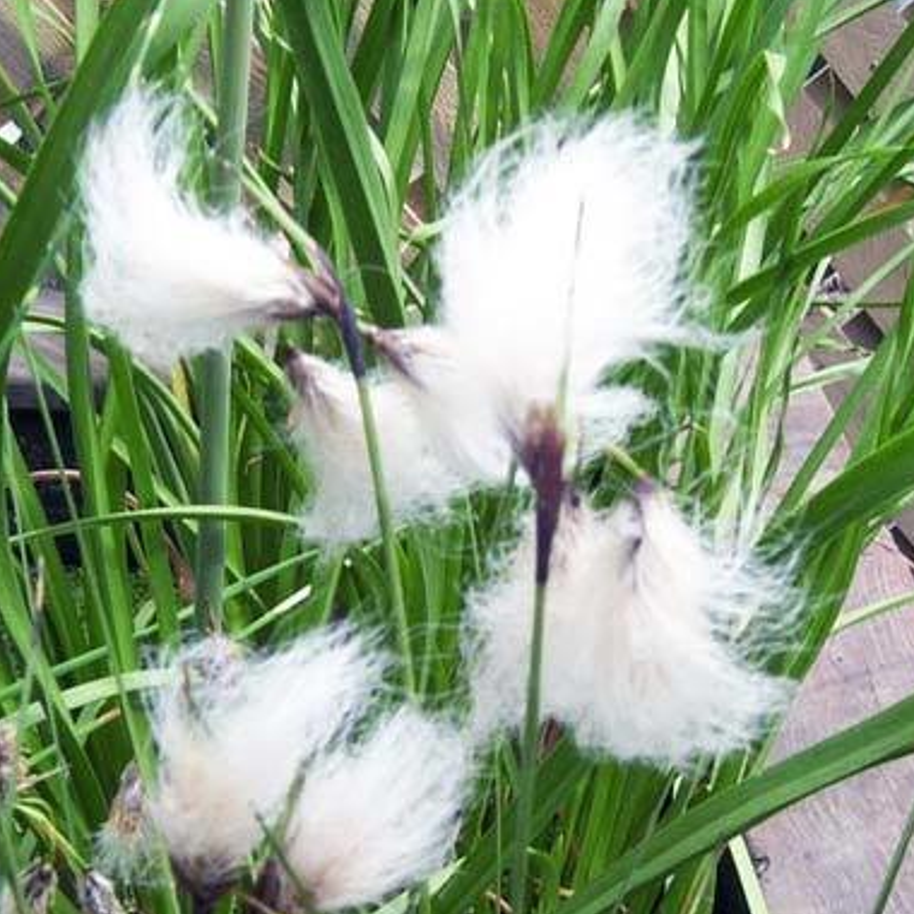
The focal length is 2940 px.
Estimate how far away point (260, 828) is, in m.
0.362
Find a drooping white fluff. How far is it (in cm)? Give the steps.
Position in the image: (554, 285)
Opposite edges: (453, 458), (645, 131)
Size in the image = √((645 − 453)² + (458 − 131)²) = 379 px
True size ≈ 4.8 cm
Distance from the camera = focal length × true size ÷ size in the image = 2940 × 4.8 ÷ 379 = 37.2 cm
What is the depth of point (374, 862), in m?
0.368
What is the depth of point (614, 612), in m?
0.376
